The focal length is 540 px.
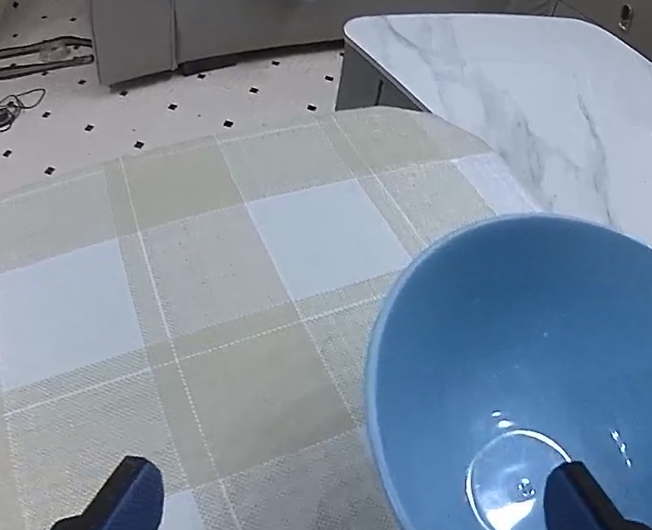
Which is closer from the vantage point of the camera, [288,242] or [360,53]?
[288,242]

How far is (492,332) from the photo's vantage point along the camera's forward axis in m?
0.25

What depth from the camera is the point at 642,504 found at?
21.8 cm

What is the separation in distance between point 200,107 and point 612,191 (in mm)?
1227

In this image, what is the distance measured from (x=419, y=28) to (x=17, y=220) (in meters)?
0.85

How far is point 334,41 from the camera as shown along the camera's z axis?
1.90 metres

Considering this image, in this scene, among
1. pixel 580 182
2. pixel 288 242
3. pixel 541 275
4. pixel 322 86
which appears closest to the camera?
pixel 541 275

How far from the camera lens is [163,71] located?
1.71 m

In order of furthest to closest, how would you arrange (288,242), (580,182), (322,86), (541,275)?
(322,86), (580,182), (288,242), (541,275)

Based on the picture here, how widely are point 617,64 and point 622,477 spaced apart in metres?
1.16

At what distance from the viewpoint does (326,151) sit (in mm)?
436

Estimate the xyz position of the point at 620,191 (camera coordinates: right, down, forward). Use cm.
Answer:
(41.9, -11.5, 68.3)

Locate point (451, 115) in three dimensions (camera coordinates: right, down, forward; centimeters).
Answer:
(18.0, -22.0, 74.4)

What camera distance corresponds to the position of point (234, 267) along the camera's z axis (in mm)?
343

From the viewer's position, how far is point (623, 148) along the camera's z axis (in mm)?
778

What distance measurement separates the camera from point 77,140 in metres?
1.40

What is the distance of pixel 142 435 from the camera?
27.6 cm

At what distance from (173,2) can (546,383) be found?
1.57 meters

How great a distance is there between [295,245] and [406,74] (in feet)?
1.84

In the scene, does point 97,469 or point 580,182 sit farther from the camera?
point 580,182

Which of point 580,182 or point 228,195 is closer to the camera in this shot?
point 228,195

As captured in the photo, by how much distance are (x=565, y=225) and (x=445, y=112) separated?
557 millimetres

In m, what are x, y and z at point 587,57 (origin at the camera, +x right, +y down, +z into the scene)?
(0.584, -0.486, 1.050)
